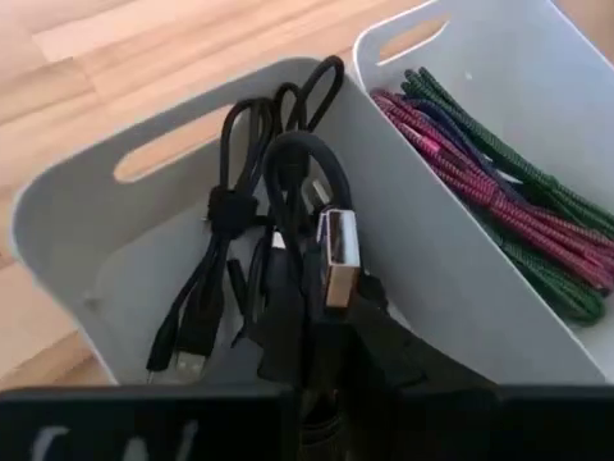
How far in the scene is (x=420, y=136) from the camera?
0.695ft

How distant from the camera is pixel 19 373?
0.169 metres

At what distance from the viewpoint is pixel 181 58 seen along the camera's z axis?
0.249 meters

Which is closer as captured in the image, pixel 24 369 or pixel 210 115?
pixel 24 369

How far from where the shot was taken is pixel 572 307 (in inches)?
8.76

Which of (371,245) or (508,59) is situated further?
(508,59)

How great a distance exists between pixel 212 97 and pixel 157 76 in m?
0.111

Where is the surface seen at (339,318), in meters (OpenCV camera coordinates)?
(0.006, 0.018, 0.085)

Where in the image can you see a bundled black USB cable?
(297, 192)

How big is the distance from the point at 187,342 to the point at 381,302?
0.304 feet

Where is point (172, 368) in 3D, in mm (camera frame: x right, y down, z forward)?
(-60, 61, 179)

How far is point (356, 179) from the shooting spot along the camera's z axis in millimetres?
196

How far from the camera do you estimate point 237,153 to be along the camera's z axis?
180 millimetres

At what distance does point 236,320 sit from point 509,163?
0.173 m

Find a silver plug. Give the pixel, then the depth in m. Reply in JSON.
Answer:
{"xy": [331, 297], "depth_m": 0.086}

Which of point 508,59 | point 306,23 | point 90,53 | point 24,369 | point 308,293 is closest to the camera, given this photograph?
point 308,293

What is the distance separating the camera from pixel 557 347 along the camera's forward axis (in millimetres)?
162

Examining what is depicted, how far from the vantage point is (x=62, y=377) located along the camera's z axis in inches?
6.81

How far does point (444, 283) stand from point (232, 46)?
194mm
